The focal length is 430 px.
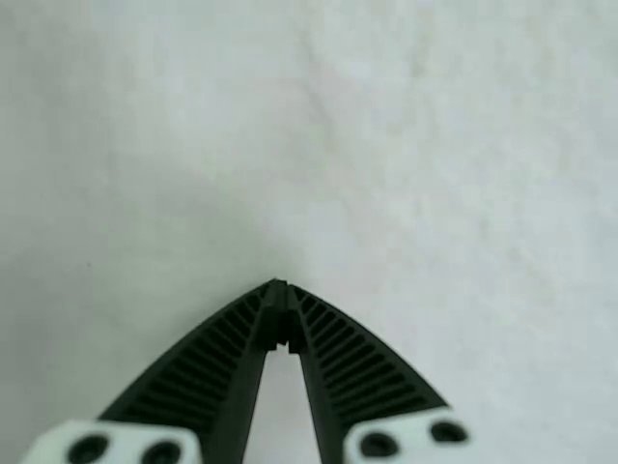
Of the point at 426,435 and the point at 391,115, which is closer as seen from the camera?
the point at 426,435

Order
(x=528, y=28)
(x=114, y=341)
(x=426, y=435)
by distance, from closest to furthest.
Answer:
(x=426, y=435), (x=528, y=28), (x=114, y=341)

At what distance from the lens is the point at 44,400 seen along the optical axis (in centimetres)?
13.8

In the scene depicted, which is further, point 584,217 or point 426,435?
point 584,217

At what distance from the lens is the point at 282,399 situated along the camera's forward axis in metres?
0.133

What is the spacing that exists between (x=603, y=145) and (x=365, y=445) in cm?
9.6

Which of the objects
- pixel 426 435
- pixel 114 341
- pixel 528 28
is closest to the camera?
pixel 426 435

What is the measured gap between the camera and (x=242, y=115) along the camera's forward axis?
0.382 feet

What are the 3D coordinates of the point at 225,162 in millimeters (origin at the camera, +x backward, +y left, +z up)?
(-119, 23, 19)

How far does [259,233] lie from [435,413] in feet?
0.216

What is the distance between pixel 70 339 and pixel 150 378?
0.061 metres

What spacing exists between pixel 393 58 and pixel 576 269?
0.246 feet

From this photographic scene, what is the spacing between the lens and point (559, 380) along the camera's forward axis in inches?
4.95

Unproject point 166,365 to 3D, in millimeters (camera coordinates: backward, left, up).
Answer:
(-91, 30, -28)

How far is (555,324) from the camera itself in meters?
0.123

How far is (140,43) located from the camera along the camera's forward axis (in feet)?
0.377

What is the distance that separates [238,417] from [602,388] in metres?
0.105

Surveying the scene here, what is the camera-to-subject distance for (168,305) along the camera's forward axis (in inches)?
5.08

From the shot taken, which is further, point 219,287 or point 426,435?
point 219,287

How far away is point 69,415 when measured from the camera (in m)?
0.139

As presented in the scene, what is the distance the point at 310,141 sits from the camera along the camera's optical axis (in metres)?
0.117

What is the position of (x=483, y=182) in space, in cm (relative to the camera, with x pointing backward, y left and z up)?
(-11.6, -4.6, 1.3)

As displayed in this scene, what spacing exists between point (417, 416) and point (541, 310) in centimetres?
6.4
